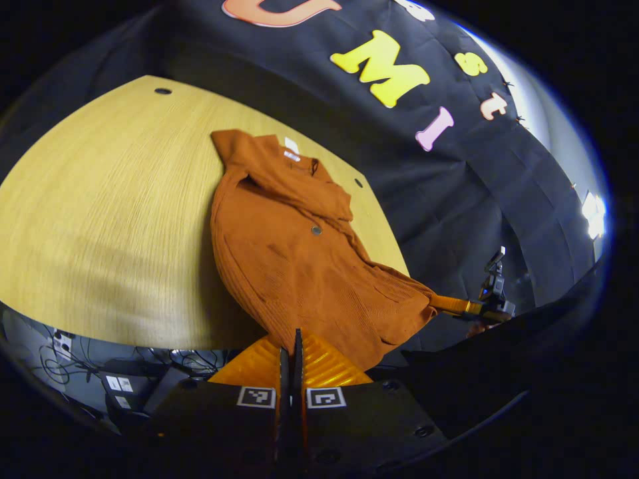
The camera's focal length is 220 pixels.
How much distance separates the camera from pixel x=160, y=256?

approx. 19.7 cm

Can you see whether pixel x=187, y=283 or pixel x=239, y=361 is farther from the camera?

pixel x=187, y=283

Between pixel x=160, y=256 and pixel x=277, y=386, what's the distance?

approx. 21.5 cm

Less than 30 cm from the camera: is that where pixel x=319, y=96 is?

no

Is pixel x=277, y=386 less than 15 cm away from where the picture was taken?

yes

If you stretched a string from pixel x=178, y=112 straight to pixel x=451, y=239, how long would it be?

approx. 148.2 cm

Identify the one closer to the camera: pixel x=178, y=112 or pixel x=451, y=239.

pixel x=178, y=112

